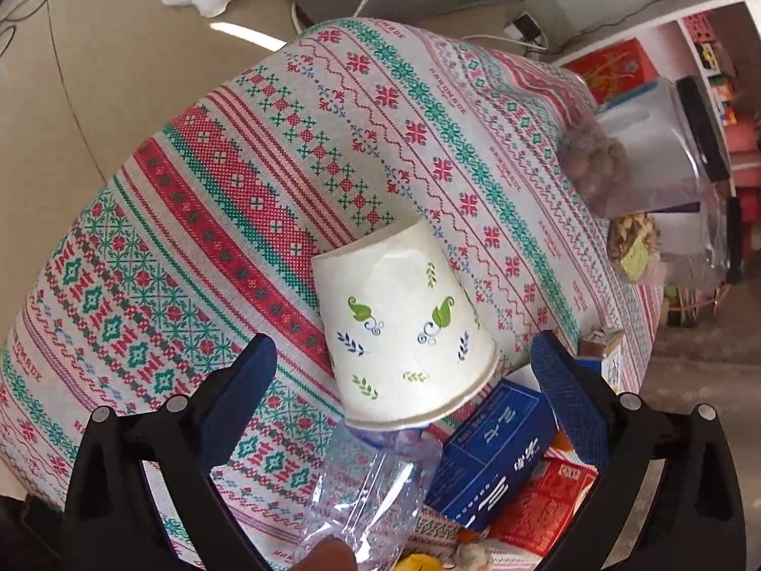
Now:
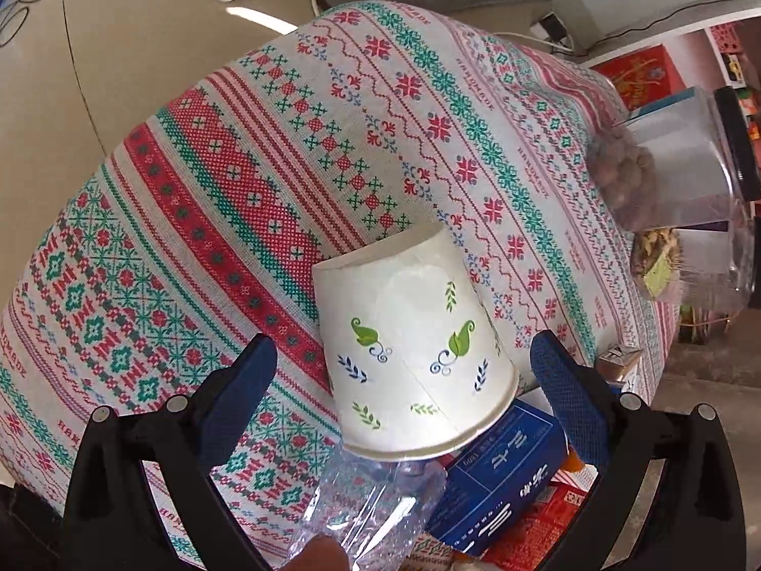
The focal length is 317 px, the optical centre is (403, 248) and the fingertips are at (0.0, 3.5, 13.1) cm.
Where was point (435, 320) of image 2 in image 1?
[419, 295]
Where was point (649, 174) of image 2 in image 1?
[621, 164]
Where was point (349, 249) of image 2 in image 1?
[341, 244]
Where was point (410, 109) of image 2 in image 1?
[389, 118]
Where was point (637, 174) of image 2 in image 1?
[608, 165]
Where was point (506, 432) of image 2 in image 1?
[495, 409]
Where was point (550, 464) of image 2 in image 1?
[540, 439]
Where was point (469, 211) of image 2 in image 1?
[446, 206]
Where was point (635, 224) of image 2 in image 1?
[608, 211]
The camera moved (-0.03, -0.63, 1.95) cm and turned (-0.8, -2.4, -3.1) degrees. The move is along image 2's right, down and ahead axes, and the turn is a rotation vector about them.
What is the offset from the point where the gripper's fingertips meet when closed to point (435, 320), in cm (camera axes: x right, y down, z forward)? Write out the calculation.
In image 1: (419, 295)
Lens distortion: small
Without the rotation = (419, 295) rotated by (0.8, 2.4, 3.1) degrees = (430, 292)
Disparity in y = 292 − 320 = -28 px
Pixels from centre = 292 − 248 = 44 px
Depth = (focal length × move down − pixels from centre × move ahead) / disparity = (317 × (-0.63) − 44 × 1.95) / (-28) = (-199.71 − 85.8) / (-28) = -285.51 / (-28) = 10.2 cm
Right of the camera = (x − centre x) × depth / focal length = (435 − 403) × 10.2 / 317 = 1.0 cm
Down from the camera = (y − centre y) × depth / focal length = (320 − 248) × 10.2 / 317 = 2.3 cm
From the fingertips = (right, down, depth) − fingertips = (1.0, 2.3, 10.2) − (0.0, 3.5, 13.1) = (1.0, -1.2, -2.9) cm
Would closing now pinch that exact spot? no
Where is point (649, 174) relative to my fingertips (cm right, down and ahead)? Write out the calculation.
In image 1: (621, 164)
Lens distortion: too large to triangulate
Estimated depth ≈ 19.2 cm
Right of the camera ≈ 19.8 cm
Down from the camera ≈ -6.0 cm
From the fingertips = (right, down, depth) − fingertips = (19.8, -6.0, 19.2) − (0.0, 3.5, 13.1) = (19.8, -9.5, 6.1) cm
Would closing now pinch that exact spot? no
